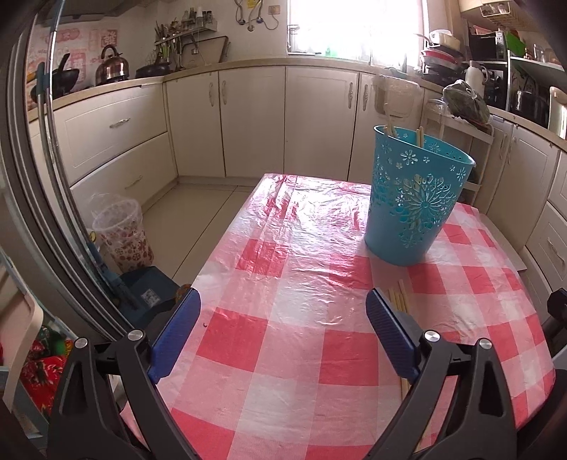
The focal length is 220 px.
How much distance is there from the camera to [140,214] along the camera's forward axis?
70.4 centimetres

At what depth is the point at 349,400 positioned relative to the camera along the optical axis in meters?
0.131

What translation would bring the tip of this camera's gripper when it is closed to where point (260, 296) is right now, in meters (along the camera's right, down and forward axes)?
(-0.022, 0.035, 0.090)

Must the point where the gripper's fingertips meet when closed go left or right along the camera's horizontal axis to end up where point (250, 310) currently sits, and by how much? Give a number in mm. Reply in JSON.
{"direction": "left", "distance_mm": 31}

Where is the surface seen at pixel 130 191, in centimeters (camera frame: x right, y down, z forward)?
(-80.0, -20.4, 93.6)

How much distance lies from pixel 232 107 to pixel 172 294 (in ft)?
3.213

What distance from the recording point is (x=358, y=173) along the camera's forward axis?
3.782 ft

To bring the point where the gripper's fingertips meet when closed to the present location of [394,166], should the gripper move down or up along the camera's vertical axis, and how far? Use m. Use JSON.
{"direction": "up", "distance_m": 0.101}

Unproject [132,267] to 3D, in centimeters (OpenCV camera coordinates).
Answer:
(-59.9, 15.2, 71.9)

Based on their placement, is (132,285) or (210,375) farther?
(132,285)

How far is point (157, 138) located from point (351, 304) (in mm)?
1332

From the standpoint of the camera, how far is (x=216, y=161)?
4.127ft

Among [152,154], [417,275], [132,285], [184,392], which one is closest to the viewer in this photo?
[184,392]

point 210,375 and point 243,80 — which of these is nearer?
point 210,375

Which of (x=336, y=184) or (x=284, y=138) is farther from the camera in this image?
(x=284, y=138)

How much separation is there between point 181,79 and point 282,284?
1.313 metres

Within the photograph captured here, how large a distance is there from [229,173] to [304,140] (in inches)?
19.86

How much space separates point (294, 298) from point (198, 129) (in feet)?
4.104

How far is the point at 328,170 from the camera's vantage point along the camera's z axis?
46.45 inches

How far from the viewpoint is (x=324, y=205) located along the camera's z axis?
0.370 metres

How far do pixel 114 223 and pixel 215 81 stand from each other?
0.886 m

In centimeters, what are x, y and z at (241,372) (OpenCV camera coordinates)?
(-3.4, 12.0, 15.3)

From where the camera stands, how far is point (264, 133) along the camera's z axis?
1113 mm

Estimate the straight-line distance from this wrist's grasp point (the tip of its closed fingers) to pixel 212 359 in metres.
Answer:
0.103

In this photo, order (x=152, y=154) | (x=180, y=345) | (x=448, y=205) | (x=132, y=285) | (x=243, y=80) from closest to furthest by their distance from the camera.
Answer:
(x=180, y=345) < (x=448, y=205) < (x=132, y=285) < (x=243, y=80) < (x=152, y=154)

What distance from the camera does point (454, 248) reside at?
28.1 centimetres

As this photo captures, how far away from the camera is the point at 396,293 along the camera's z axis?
0.223m
